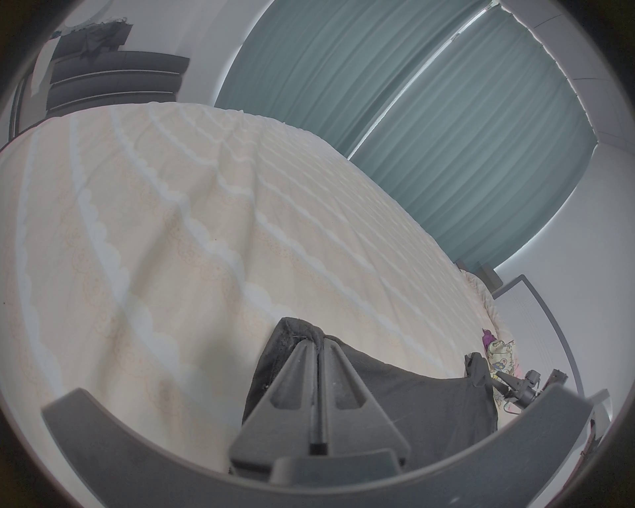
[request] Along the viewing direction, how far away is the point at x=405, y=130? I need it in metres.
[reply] The point at x=405, y=130 appears at a camera distance of 1.044 m.
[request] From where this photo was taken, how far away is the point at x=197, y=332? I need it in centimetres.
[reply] From where the picture was taken, the point at x=197, y=332 is about 8.6 cm away.
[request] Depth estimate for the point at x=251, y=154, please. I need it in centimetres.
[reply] Measured from the camera, the point at x=251, y=154 is 27.5 cm away.
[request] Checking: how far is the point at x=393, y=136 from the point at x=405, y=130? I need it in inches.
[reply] The distance from the point at x=393, y=136 to the point at x=405, y=130 is 4.2 in.
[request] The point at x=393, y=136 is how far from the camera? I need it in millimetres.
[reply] In camera coordinates, the point at x=393, y=136 has a depth of 1098 mm.
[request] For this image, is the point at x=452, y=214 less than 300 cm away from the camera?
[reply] yes
